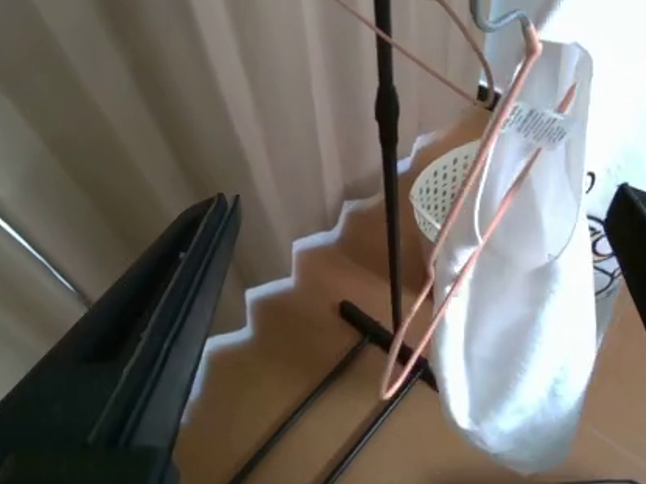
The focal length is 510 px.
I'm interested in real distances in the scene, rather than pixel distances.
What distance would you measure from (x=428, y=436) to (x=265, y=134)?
77.3 cm

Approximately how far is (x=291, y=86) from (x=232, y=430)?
80.9 centimetres

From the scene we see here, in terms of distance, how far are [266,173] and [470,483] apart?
0.813 metres

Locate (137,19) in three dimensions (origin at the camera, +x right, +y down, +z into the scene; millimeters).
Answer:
(-257, -314, 738)

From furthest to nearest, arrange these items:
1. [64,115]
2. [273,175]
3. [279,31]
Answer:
[273,175]
[279,31]
[64,115]

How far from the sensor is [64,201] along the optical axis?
0.827 metres

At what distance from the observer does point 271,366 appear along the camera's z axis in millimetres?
1330

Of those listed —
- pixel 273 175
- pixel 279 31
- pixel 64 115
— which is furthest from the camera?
pixel 273 175

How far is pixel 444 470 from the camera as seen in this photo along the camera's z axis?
1110 mm

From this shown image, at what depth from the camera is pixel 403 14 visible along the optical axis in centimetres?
117.5

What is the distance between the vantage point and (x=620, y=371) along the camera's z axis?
1.195 m

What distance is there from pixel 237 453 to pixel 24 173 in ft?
2.548

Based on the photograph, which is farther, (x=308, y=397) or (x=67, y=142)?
(x=308, y=397)

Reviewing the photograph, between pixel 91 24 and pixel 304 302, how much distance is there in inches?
35.58

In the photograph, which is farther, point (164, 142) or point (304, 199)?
point (304, 199)

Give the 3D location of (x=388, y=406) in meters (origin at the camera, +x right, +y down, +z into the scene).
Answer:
(0.160, 0.396, 1.212)

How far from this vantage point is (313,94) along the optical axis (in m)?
1.108

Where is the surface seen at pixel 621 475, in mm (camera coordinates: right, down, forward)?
(663, 520, 1053)

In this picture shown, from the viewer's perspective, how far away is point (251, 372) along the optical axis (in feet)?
4.364

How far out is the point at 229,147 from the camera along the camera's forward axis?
1009 millimetres

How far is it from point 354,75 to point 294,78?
198 millimetres

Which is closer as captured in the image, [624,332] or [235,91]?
[235,91]

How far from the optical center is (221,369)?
1.351 m
